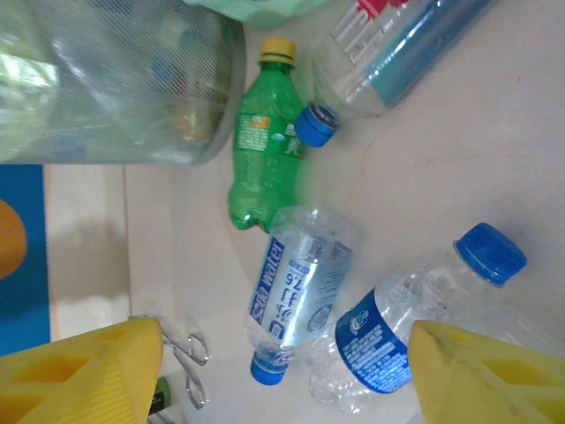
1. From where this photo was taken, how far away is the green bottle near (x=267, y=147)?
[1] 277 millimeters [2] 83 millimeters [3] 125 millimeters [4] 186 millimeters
1
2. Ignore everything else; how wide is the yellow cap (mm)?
18 millimeters
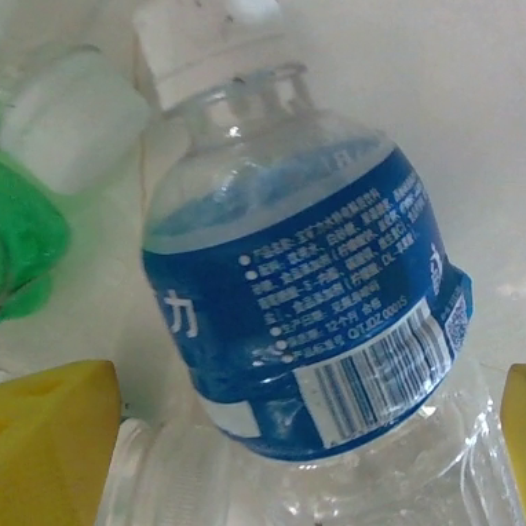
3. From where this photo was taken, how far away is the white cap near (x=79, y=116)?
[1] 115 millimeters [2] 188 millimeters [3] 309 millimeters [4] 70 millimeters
1
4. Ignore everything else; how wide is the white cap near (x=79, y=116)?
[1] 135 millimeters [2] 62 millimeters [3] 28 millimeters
3
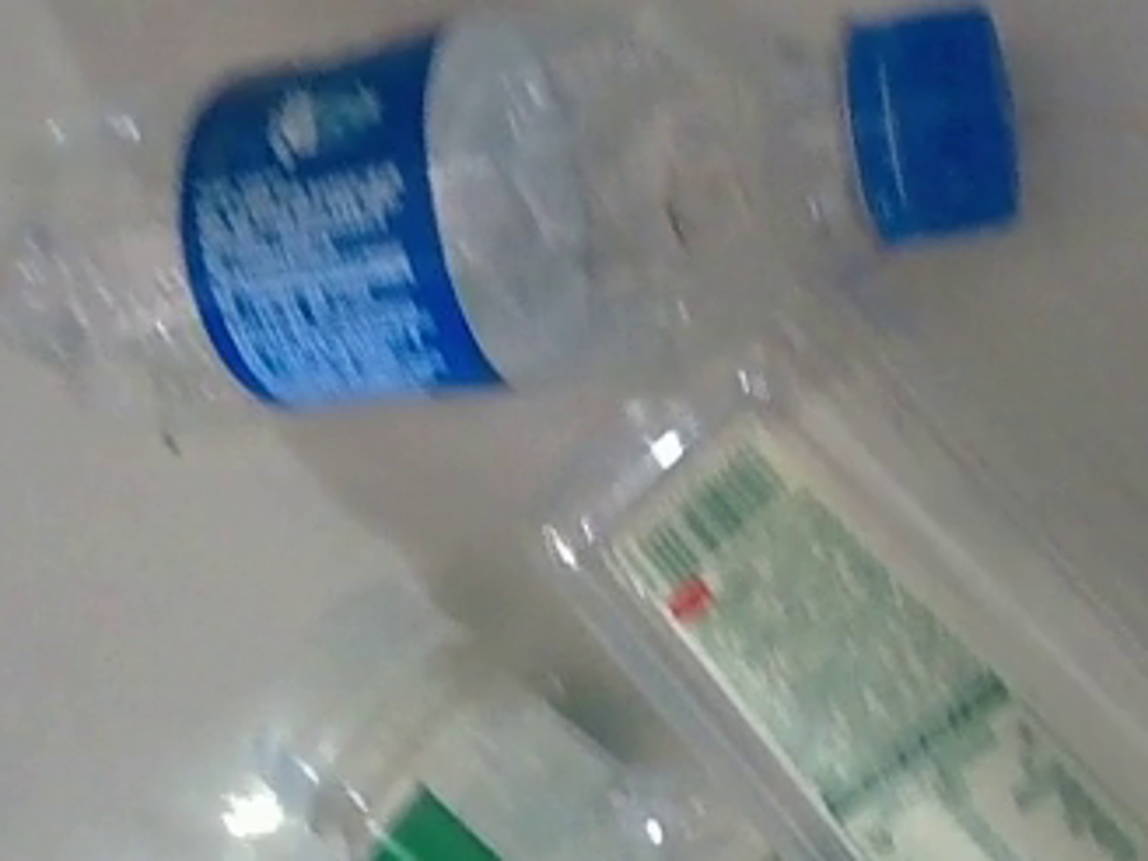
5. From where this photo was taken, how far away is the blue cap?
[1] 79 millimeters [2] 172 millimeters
2
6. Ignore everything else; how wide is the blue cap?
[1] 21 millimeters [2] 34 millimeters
1
